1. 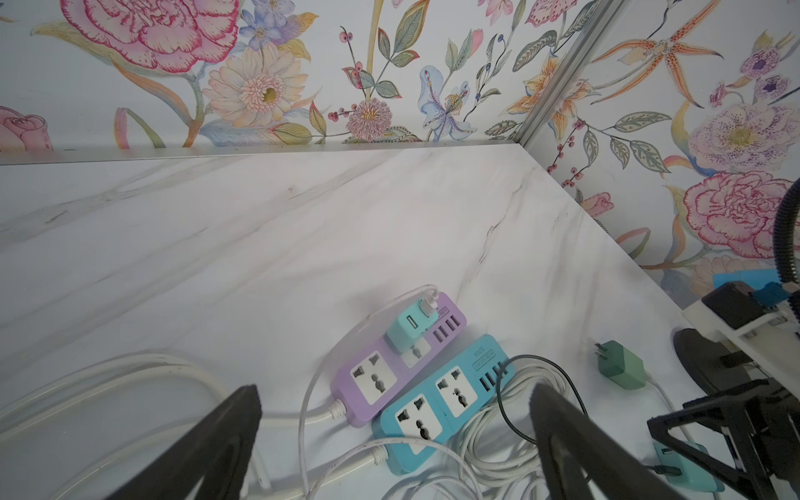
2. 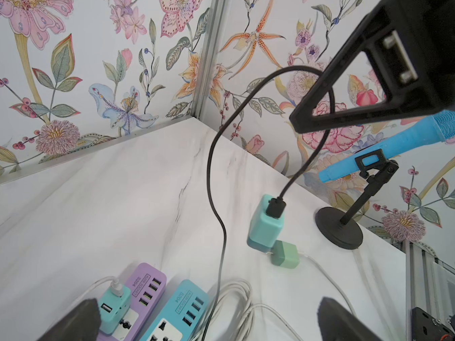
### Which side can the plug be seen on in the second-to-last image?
right

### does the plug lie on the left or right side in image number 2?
left

